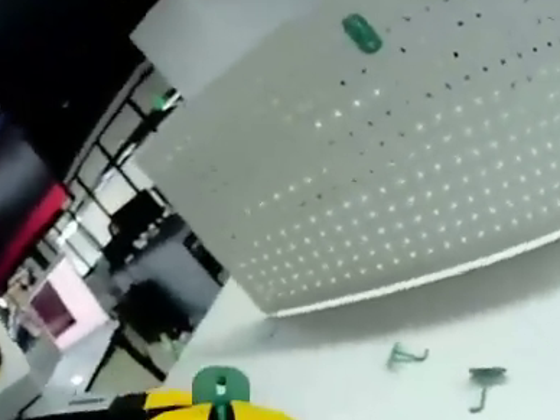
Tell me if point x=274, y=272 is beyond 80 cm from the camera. no
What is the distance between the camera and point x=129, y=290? roughly 252.9 cm
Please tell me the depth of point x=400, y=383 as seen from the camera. roughly 28.5 cm
